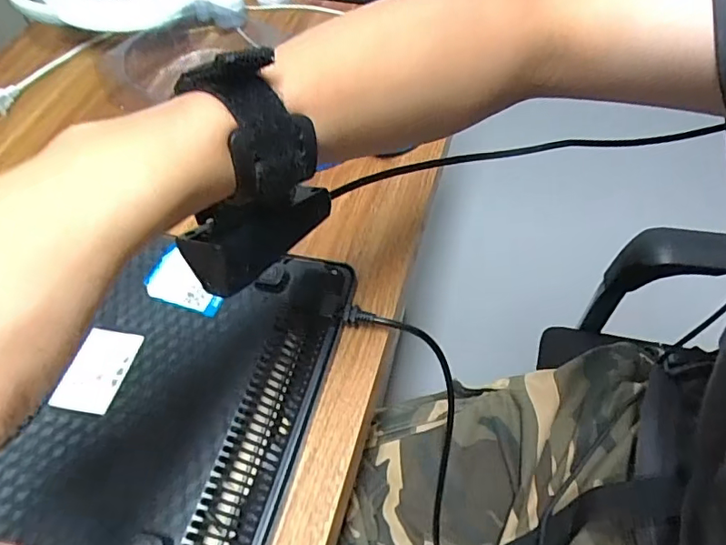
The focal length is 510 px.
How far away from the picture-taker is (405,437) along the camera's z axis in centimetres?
55.5

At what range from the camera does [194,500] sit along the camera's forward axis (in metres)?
0.331

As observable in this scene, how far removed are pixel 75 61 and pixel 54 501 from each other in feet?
1.866

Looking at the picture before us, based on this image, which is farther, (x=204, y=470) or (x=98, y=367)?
(x=98, y=367)

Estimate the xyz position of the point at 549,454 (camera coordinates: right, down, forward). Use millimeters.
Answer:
(184, 175, 496)

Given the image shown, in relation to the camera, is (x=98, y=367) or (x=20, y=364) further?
(x=98, y=367)

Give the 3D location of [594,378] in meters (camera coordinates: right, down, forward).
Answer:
(0.244, 0.110, 0.520)

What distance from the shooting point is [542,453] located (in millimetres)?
497

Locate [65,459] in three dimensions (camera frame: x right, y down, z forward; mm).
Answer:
(-181, 114, 358)

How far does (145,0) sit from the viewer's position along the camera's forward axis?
0.658 m

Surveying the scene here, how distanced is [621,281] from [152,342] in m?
0.498

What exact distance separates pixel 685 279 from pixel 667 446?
0.204 meters

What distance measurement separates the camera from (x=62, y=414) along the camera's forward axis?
377 millimetres

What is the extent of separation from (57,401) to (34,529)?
0.079 m

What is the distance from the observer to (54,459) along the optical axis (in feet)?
1.176

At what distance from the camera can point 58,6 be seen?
2.223 ft

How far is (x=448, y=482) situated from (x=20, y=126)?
65.9 centimetres

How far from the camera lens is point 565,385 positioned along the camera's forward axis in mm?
516

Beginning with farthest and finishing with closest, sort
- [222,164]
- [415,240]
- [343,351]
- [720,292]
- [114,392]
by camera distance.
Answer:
[720,292], [415,240], [343,351], [114,392], [222,164]

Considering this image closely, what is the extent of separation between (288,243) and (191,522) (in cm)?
18.5

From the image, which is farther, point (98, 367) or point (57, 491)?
point (98, 367)

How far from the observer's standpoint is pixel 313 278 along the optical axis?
42.2 centimetres

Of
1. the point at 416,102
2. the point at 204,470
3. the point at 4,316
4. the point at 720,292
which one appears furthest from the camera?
the point at 720,292
